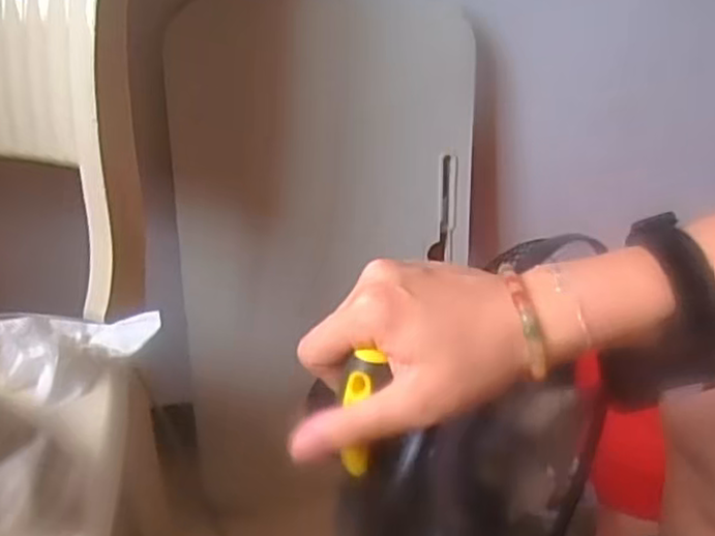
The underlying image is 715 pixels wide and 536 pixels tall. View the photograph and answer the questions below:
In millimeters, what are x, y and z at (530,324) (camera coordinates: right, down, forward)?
(80, 26, 335)

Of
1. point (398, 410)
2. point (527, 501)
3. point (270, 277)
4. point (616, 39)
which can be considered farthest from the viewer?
point (270, 277)

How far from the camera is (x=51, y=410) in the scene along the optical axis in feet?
1.730

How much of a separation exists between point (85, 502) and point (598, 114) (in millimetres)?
597

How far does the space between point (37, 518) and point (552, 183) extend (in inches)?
25.42

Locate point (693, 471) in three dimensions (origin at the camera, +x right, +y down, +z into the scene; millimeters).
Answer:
(245, 148, 524)

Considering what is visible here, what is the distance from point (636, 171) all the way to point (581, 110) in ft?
0.329

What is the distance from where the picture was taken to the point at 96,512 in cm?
46.2

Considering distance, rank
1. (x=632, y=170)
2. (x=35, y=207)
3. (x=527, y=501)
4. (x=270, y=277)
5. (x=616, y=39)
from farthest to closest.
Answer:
(x=270, y=277) > (x=35, y=207) > (x=632, y=170) > (x=616, y=39) > (x=527, y=501)

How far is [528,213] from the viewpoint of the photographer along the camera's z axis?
2.981 ft

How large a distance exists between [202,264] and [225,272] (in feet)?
0.108

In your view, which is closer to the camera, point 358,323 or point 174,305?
point 358,323

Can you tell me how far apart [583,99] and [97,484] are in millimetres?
576

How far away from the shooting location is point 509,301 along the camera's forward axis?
13.40 inches

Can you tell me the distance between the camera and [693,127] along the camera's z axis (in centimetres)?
72.7

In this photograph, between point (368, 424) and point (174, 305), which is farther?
point (174, 305)

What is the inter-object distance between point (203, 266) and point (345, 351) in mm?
643

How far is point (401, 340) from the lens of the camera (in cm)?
33.3

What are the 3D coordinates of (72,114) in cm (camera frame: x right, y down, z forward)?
(-24.8, -13.4, 64.3)

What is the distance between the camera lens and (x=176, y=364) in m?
1.031

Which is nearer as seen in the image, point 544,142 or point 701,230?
point 701,230

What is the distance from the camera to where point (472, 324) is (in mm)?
335

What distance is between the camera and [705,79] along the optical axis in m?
0.677
